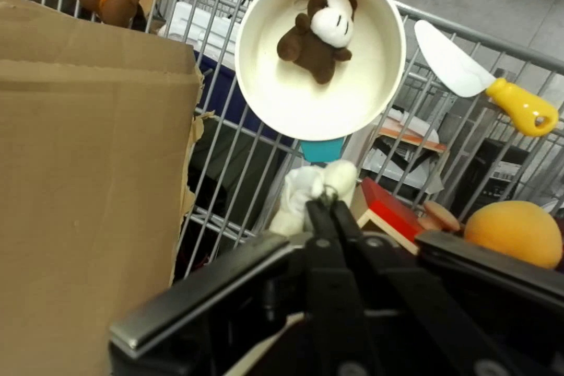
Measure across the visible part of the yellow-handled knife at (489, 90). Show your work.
True size ≈ 12.2 cm
Endpoints: (417, 42), (550, 130)
Size in pixels = √((550 - 417)² + (130 - 42)²) = 159 px
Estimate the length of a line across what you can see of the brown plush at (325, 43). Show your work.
True size ≈ 5.2 cm
Endpoints: (295, 22), (348, 60)
Size in pixels = √((348 - 295)² + (60 - 22)²) = 65 px
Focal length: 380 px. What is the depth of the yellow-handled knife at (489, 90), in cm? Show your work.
Depth = focal length · true size / size in pixels = 380 · 12.2 / 159 = 29.2 cm
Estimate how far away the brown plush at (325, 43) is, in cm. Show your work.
Depth = focal length · true size / size in pixels = 380 · 5.2 / 65 = 30.4 cm
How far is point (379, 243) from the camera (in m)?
0.128
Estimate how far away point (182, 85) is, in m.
0.345
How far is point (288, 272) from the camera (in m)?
0.121
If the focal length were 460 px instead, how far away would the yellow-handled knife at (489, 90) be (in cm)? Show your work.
Depth = focal length · true size / size in pixels = 460 · 12.2 / 159 = 35.3 cm
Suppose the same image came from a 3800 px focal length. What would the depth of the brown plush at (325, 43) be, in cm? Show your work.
Depth = focal length · true size / size in pixels = 3800 · 5.2 / 65 = 304.0 cm
